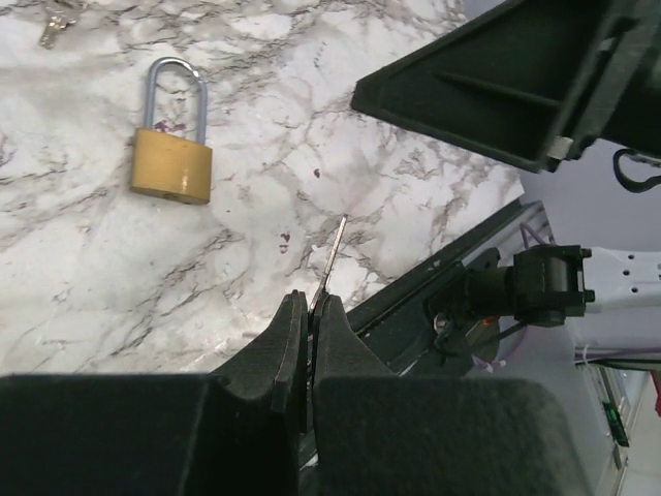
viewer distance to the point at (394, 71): 0.162 m
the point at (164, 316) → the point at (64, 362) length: 0.066 m
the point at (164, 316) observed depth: 0.292 m
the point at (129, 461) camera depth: 0.031 m
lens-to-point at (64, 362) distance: 0.249 m
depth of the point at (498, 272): 0.506 m
